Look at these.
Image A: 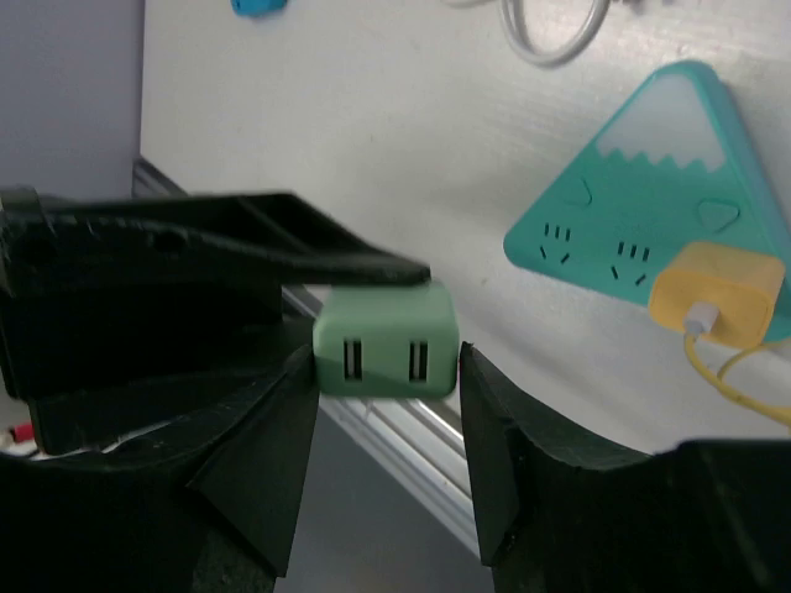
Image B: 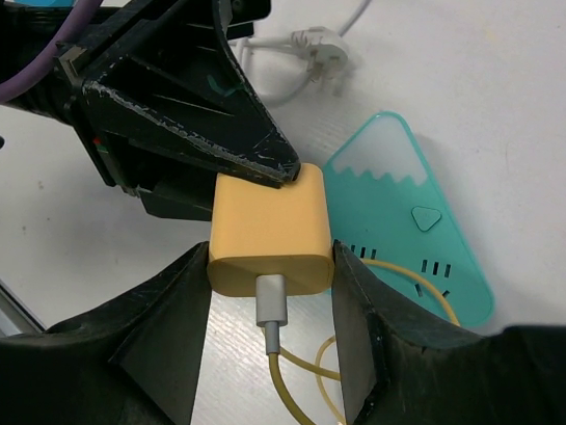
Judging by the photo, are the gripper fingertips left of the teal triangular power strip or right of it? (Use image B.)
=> left
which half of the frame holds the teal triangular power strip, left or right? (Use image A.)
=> right
